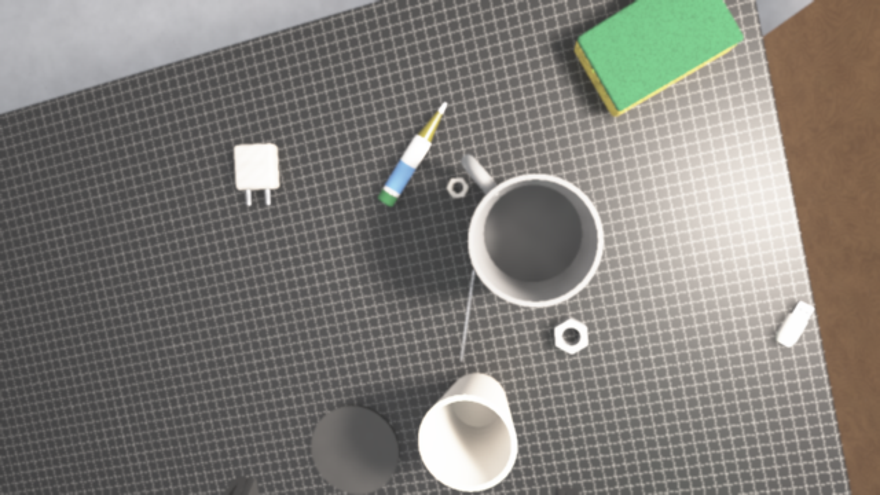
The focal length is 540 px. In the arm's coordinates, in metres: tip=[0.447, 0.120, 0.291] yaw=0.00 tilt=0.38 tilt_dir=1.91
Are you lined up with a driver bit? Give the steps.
Driver bit: pixel (468, 312)
Spot straight below the gripper: (489, 287)
Offset right in the image ≈ -0.018 m
Offset up in the image ≈ -0.023 m
Image right, in the arm's axes = (cos(yaw), sin(yaw)) = (cos(0.00), sin(0.00)) = (1.000, 0.000)
Image up, in the arm's axes = (-sin(yaw), cos(yaw)) = (0.000, 1.000)
Move = offset right × image right + offset up × image up = -0.018 × (1.000, 0.000) + (-0.023) × (0.000, 1.000) = (-0.018, -0.023) m
Target = tip + move = (0.447, 0.120) + (-0.018, -0.023) = (0.429, 0.097) m
Distance to move = √((-0.018)² + (-0.023)²) = 0.029 m
Lined up (within 0.02 m)? 0.029 ≥ 0.02, so no
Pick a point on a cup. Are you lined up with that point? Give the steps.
Cup: pixel (469, 435)
Spot straight below the gripper: (489, 287)
Offset right in the image ≈ -0.012 m
Offset up in the image ≈ -0.128 m
Image right, in the arm's axes = (cos(yaw), sin(yaw)) = (cos(0.00), sin(0.00)) = (1.000, 0.000)
Image up, in the arm's axes = (-sin(yaw), cos(yaw)) = (0.000, 1.000)
Move = offset right × image right + offset up × image up = -0.012 × (1.000, 0.000) + (-0.128) × (0.000, 1.000) = (-0.012, -0.128) m
Target = tip + move = (0.447, 0.120) + (-0.012, -0.128) = (0.435, -0.008) m
Distance to move = √((-0.012)² + (-0.128)²) = 0.129 m
Lined up (within 0.02 m)? 0.129 ≥ 0.02, so no
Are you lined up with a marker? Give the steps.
Marker: pixel (410, 161)
Spot straight below the gripper: (489, 287)
Offset right in the image ≈ -0.071 m
Offset up in the image ≈ 0.109 m
Image right, in the arm's axes = (cos(yaw), sin(yaw)) = (cos(0.00), sin(0.00)) = (1.000, 0.000)
Image up, in the arm's axes = (-sin(yaw), cos(yaw)) = (0.000, 1.000)
Move = offset right × image right + offset up × image up = -0.071 × (1.000, 0.000) + 0.109 × (0.000, 1.000) = (-0.071, 0.109) m
Target = tip + move = (0.447, 0.120) + (-0.071, 0.109) = (0.376, 0.229) m
Distance to move = √((-0.071)² + 0.109²) = 0.130 m
Lined up (within 0.02 m)? 0.130 ≥ 0.02, so no
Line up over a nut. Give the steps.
Nut: pixel (578, 341)
Spot straight below the gripper: (489, 287)
Offset right in the image ≈ 0.078 m
Offset up in the image ≈ -0.042 m
Image right, in the arm's axes = (cos(yaw), sin(yaw)) = (cos(0.00), sin(0.00)) = (1.000, 0.000)
Image up, in the arm's axes = (-sin(yaw), cos(yaw)) = (0.000, 1.000)
Move = offset right × image right + offset up × image up = 0.078 × (1.000, 0.000) + (-0.042) × (0.000, 1.000) = (0.078, -0.042) m
Target = tip + move = (0.447, 0.120) + (0.078, -0.042) = (0.525, 0.078) m
Distance to move = √(0.078² + (-0.042)²) = 0.089 m
Lined up to begin with (within 0.02 m)? 0.089 ≥ 0.02, so no
